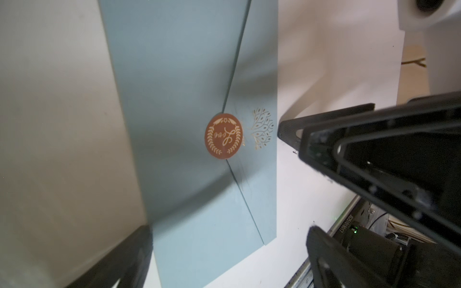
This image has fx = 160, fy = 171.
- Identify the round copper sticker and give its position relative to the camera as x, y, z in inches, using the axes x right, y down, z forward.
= (-0.2, -0.2, 4.5)
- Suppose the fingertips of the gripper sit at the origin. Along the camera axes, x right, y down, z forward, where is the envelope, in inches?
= (-0.8, -3.9, -0.1)
